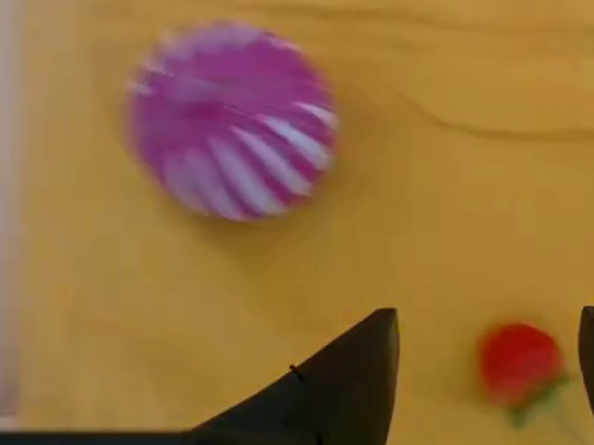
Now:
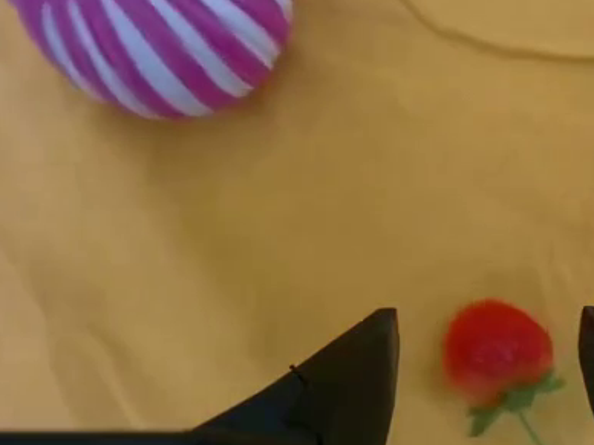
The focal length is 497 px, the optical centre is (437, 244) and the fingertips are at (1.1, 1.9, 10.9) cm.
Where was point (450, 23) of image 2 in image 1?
[449, 118]
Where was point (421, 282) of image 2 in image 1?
[453, 312]
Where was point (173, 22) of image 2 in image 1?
[260, 151]
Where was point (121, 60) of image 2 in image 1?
[221, 182]
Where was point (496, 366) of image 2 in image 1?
[522, 371]
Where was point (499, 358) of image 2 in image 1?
[523, 365]
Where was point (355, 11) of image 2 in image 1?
[382, 119]
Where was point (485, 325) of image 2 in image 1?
[509, 341]
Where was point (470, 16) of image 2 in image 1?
[464, 112]
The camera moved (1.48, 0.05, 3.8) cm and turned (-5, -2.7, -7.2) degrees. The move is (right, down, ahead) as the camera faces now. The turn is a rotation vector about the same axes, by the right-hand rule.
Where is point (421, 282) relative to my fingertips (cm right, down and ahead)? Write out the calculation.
Same point in image 1: (453, 312)
Lens distortion: small
Without the rotation = (453, 312) rotated by (5, 2.7, 7.2) degrees = (470, 271)
Parallax in x = 470 − 421 = 49 px
Pixels from centre = 470 − 437 = 33 px
Depth = (focal length × move right − pixels from centre × move ahead) / parallax = (497 × 1.48 − 33 × 3.8) / 49 = (735.56 − 125.4) / 49 = 610.16 / 49 = 12.5 cm
Right of the camera = (x − centre x) × depth / focal length = (421 − 437) × 12.5 / 497 = -0.4 cm
Down from the camera = (y − centre y) × depth / focal length = (282 − 244) × 12.5 / 497 = 1.0 cm
From the fingertips = (right, down, depth) − fingertips = (-0.4, 1.0, 12.5) − (1.1, 1.9, 10.9) = (-1.5, -0.9, 1.6) cm
Between the fingers? no
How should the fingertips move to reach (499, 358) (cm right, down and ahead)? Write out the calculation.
Same point in image 1: (523, 365)
Lens distortion: small
Without the rotation = (523, 365) rotated by (5, 2.7, 7.2) degrees = (532, 332)
Parallax in x = 532 − 499 = 33 px
Pixels from centre = 532 − 437 = 95 px
Depth = (focal length × move right − pixels from centre × move ahead) / parallax = (497 × 1.48 − 95 × 3.8) / 33 = (735.56 − 361) / 33 = 374.56 / 33 = 11.4 cm
Right of the camera = (x − centre x) × depth / focal length = (499 − 437) × 11.4 / 497 = 1.4 cm
Down from the camera = (y − centre y) × depth / focal length = (358 − 244) × 11.4 / 497 = 2.6 cm
From the fingertips = (right, down, depth) − fingertips = (1.4, 2.6, 11.4) − (1.1, 1.9, 10.9) = (0.3, 0.7, 0.5) cm
Between the fingers? yes
